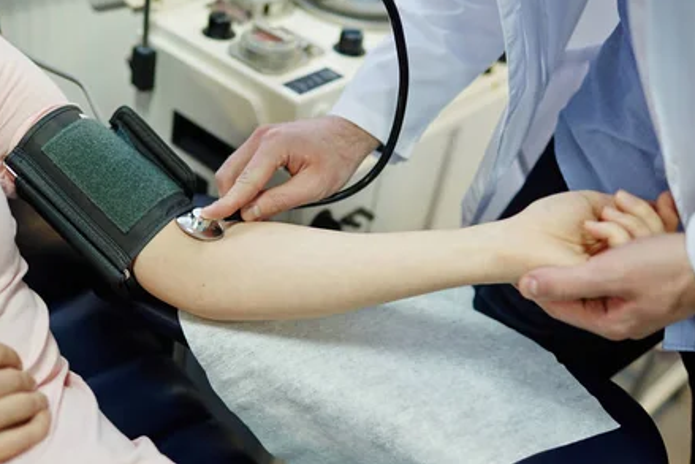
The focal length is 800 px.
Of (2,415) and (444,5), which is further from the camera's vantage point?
(444,5)

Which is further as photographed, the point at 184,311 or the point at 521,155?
the point at 521,155

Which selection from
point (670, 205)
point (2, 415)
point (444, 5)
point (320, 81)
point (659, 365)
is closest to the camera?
point (2, 415)

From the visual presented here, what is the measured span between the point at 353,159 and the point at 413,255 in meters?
0.23

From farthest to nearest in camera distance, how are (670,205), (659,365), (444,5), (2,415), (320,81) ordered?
(659,365) > (320,81) > (444,5) > (670,205) > (2,415)

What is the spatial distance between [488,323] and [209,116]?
571 millimetres

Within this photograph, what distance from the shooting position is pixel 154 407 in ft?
3.03

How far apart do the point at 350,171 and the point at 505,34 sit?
0.25 metres

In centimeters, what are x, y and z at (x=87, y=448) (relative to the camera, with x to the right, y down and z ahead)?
(-24, 20, 72)

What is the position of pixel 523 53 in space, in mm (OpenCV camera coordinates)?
(195, -199, 909)

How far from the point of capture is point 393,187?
148cm

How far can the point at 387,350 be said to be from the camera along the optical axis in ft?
2.72

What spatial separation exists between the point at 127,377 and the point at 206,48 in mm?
530

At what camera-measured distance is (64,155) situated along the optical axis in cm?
81

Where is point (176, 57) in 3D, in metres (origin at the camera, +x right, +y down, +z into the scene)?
(-0.26, -0.27, 1.23)

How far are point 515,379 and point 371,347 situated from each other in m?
0.15

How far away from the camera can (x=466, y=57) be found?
3.34ft

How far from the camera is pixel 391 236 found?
834 millimetres

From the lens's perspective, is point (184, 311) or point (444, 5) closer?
point (184, 311)

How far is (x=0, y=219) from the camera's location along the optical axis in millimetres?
791

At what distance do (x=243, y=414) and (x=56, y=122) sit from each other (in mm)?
364

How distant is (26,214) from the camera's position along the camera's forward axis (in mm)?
1000

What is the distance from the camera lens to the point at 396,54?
0.97m
